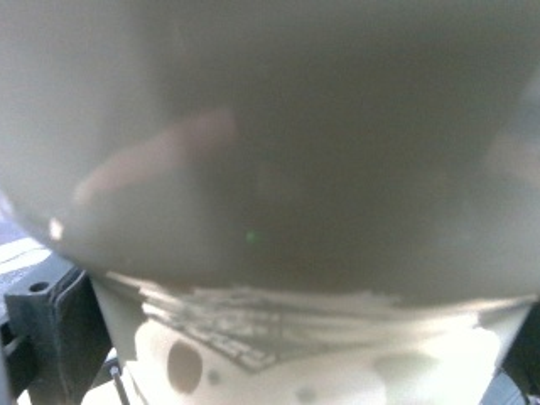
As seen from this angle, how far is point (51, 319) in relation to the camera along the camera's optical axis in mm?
65

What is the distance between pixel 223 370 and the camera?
6.2 cm

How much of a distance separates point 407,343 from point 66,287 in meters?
0.06

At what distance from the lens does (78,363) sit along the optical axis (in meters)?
0.07

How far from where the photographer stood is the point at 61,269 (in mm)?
73

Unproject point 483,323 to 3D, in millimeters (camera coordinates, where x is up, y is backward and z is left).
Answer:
(-21, -65, -37)

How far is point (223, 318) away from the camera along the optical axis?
0.06 m

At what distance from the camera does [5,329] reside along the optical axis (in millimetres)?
66

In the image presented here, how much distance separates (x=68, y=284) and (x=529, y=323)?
93mm

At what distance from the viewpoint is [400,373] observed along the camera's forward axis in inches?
2.48

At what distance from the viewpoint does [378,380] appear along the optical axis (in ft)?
0.21

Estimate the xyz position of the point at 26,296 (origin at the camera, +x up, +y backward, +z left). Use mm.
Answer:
(-17, -64, 44)

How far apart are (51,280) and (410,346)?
0.07 meters

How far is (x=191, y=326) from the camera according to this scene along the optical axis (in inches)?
2.38

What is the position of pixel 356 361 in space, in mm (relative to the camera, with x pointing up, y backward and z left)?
(-26, -61, -14)
